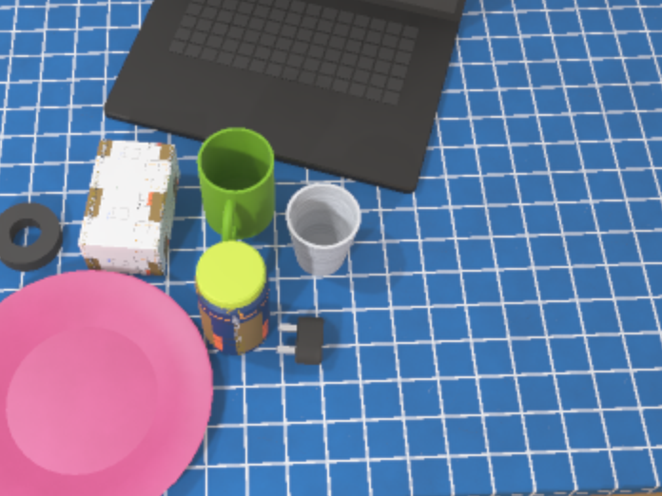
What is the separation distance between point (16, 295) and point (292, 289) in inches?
10.54

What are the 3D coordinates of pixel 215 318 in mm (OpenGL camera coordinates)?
(-101, -62, -856)

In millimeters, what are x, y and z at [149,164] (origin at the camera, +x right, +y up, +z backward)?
(-180, 83, -957)

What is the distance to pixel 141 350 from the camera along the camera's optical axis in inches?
36.62

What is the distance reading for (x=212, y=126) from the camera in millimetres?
1037

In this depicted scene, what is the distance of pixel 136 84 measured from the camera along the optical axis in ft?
3.47

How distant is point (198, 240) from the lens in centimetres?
98.9

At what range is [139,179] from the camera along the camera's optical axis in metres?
0.95

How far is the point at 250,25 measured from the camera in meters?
1.10

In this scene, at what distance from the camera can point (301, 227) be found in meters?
0.97

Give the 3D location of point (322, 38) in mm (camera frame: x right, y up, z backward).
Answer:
(-10, 236, -1094)

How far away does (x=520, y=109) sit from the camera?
1.08 meters

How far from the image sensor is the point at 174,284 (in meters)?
0.97
